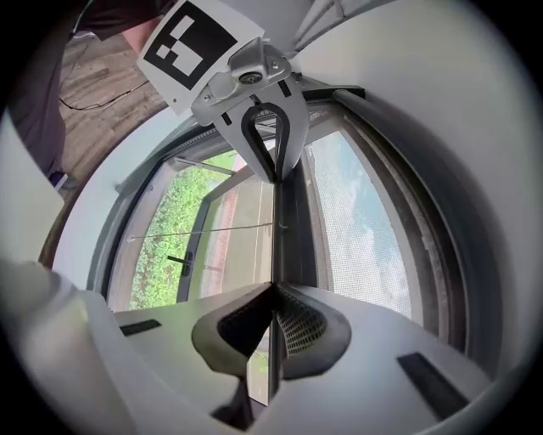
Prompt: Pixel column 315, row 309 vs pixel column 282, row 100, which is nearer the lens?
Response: pixel column 315, row 309

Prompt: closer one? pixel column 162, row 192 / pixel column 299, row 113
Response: pixel column 299, row 113

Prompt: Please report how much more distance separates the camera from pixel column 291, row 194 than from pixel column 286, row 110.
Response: 1.9 in

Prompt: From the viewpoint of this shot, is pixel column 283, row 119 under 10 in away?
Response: yes

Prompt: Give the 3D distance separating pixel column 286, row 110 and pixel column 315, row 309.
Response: 6.3 in

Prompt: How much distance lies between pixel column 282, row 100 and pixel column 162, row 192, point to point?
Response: 26.8 in

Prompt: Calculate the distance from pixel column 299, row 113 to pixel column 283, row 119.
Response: 0.7 in

